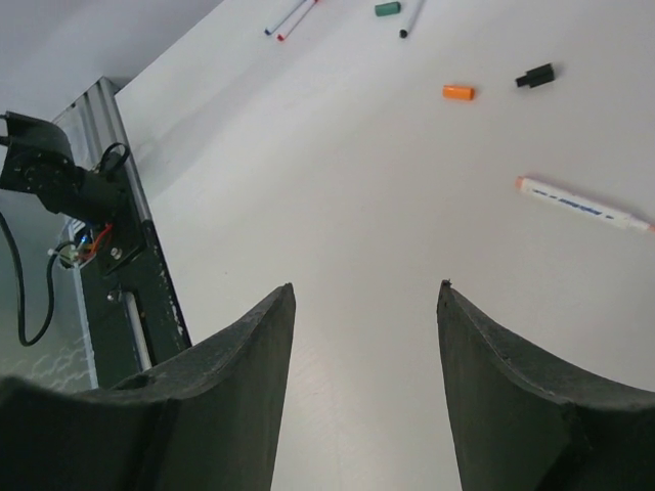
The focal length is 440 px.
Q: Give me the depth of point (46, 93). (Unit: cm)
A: Depth: 79 centimeters.
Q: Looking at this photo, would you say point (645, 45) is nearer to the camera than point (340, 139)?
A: Yes
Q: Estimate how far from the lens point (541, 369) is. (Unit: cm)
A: 8 centimeters.
